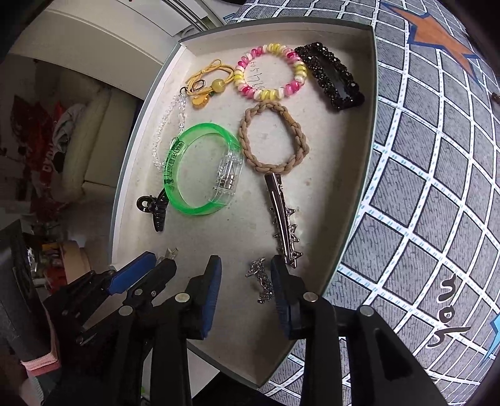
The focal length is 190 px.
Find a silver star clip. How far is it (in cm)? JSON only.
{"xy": [281, 219], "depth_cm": 12.4}
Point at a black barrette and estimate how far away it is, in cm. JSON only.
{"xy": [331, 75], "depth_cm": 10.7}
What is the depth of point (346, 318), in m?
0.067
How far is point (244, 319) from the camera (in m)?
0.143
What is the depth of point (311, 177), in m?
0.123
